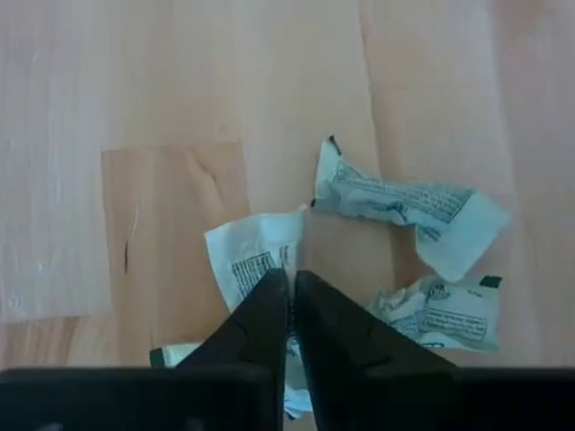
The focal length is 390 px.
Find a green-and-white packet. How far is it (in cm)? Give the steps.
Pixel: (459, 219)
Edges: (320, 159), (485, 248)
Size in pixels = sqrt((485 - 320)^2 + (248 - 159)^2) = 187 px
Physical size: about 5.7 cm
Depth = focal length * physical size / size in pixels = 390 * 5.7 / 187 = 11.9 cm
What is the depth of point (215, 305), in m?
0.117
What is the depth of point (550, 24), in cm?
13.6
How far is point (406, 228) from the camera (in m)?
0.124
